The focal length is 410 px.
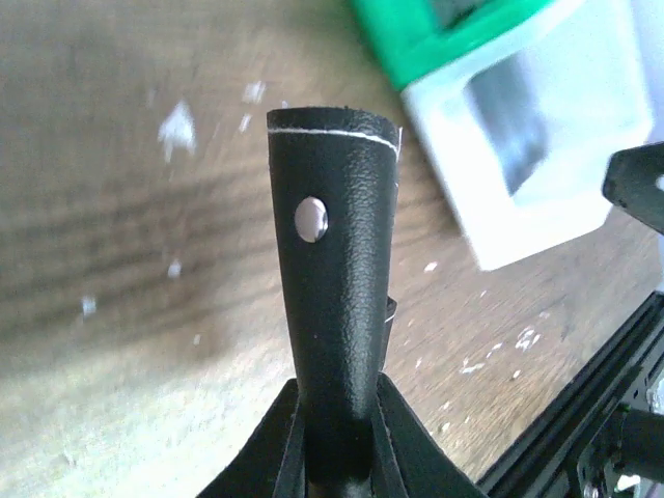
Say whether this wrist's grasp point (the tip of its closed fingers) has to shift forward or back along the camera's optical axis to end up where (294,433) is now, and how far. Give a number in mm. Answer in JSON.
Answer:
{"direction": "back", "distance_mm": 30}

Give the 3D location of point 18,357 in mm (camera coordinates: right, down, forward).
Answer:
(-105, 35, 133)

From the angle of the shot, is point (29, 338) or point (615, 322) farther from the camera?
point (615, 322)

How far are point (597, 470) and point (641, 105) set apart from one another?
31.9 cm

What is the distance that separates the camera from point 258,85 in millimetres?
192

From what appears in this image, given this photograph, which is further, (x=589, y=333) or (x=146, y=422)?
(x=589, y=333)

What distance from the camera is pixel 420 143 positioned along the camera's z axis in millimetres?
262

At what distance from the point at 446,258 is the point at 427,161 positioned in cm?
6.6

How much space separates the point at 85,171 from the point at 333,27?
0.495ft

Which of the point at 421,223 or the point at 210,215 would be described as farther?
the point at 421,223

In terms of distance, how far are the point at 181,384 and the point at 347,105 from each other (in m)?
0.166

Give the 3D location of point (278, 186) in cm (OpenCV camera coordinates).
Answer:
(-0.9, -1.1, 6.5)

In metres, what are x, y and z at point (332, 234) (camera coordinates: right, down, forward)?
(-0.001, -0.003, 0.063)

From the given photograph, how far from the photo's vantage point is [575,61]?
0.301 metres

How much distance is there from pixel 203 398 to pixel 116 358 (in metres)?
0.039

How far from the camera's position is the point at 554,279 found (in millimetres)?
366

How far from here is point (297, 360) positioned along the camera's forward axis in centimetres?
7.2

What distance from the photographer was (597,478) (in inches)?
14.59

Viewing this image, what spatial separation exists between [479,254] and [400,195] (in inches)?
2.40

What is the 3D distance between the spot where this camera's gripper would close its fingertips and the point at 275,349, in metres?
0.101

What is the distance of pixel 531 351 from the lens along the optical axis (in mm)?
336

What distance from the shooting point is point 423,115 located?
0.217 m

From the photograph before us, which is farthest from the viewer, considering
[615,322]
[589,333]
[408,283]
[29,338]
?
[615,322]

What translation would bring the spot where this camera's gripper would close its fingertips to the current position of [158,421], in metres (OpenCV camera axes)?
(-0.070, 0.032, 0.063)

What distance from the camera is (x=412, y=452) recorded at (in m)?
0.059

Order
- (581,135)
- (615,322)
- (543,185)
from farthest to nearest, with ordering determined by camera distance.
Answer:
(615,322)
(581,135)
(543,185)

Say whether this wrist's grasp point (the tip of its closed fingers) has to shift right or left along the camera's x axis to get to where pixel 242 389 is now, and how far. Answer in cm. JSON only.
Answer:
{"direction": "left", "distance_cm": 4.2}
